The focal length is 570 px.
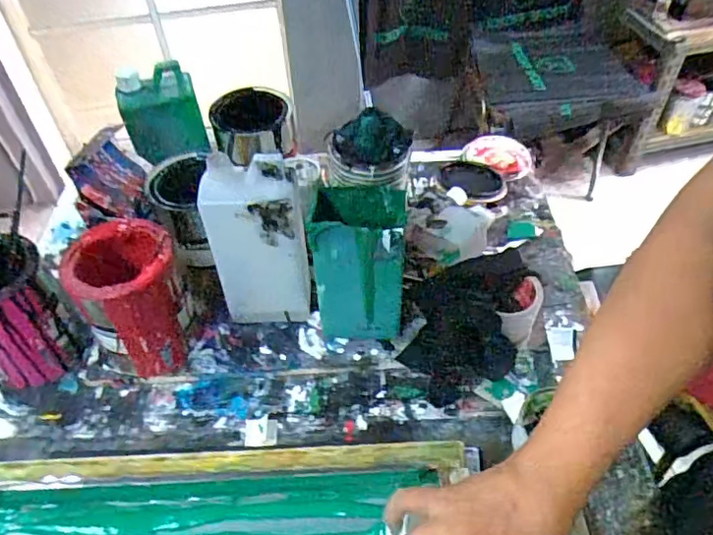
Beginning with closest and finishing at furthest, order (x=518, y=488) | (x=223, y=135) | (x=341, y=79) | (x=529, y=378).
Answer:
(x=518, y=488) < (x=529, y=378) < (x=223, y=135) < (x=341, y=79)

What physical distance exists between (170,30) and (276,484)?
6.090 ft

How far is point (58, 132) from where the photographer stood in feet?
6.949

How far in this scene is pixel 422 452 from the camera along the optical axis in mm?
554

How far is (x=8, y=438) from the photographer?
621mm

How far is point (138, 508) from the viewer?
56.3 cm

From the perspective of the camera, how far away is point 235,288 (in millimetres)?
661

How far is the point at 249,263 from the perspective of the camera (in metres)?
0.627

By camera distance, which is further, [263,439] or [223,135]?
[223,135]

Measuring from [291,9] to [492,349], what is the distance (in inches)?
39.00

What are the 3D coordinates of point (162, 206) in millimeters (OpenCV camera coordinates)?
(-219, -70, 651)

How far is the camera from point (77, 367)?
662 millimetres

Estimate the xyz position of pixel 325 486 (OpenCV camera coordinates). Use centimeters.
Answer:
(-3.1, 21.6, 56.7)

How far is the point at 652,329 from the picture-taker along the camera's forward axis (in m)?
0.411

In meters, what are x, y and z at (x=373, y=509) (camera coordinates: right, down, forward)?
(0.016, 0.233, 0.551)

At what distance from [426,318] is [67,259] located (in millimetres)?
397

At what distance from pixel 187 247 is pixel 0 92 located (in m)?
1.592

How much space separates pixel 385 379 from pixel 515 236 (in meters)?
0.297

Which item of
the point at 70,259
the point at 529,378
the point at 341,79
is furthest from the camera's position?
the point at 341,79

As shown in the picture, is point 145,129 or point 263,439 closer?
point 263,439

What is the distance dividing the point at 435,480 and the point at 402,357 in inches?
6.06

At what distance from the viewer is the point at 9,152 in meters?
1.941
